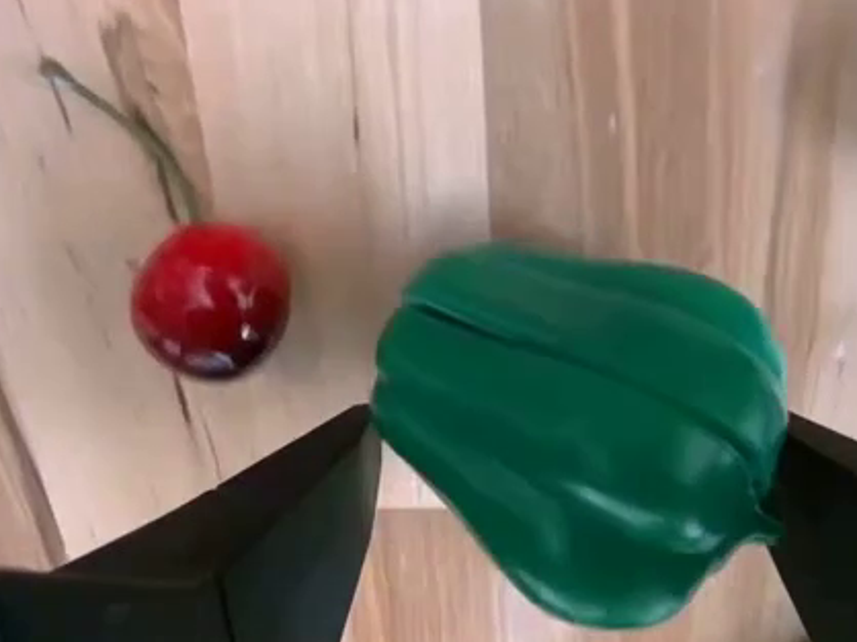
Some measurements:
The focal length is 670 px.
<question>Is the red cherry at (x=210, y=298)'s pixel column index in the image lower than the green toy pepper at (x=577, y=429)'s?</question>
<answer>Yes</answer>
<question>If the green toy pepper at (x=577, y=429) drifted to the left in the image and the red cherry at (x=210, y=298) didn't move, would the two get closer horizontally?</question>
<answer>Yes</answer>
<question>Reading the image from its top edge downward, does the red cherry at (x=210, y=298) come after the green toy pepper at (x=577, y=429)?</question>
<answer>No</answer>
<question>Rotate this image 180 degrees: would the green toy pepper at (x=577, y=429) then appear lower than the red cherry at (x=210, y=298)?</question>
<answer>No</answer>
